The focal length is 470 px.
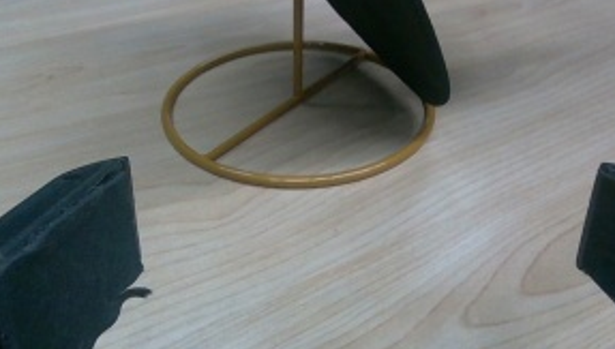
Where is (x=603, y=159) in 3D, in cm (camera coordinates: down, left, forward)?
(-0.8, -15.3, 23.6)

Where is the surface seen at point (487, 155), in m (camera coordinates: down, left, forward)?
(-0.010, -0.094, 0.240)

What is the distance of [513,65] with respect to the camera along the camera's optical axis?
1.050 feet

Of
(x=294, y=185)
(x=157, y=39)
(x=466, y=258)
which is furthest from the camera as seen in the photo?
(x=157, y=39)

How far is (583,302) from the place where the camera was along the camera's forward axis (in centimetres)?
16.9

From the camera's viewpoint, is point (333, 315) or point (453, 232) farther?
point (453, 232)

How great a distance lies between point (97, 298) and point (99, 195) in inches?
0.65

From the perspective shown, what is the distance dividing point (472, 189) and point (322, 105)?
10.4 centimetres

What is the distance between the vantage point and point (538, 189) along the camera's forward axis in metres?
0.218

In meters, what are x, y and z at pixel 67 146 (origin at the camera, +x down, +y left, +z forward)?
(-0.015, 0.128, 0.250)

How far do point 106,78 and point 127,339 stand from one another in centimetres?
20.5

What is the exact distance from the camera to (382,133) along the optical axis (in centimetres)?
25.5

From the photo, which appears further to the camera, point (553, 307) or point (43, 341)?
point (553, 307)

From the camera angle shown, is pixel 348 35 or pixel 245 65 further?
pixel 348 35

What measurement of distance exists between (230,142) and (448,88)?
0.113 m

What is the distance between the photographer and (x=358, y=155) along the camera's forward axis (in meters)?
0.239

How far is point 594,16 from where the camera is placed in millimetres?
394

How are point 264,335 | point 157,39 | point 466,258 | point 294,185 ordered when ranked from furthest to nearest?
point 157,39 > point 294,185 > point 466,258 > point 264,335

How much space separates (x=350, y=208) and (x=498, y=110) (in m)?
0.126

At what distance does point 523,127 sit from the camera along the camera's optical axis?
0.853ft

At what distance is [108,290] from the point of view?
3.11 inches

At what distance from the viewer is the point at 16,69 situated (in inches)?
12.66

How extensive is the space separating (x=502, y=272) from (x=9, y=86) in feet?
1.018
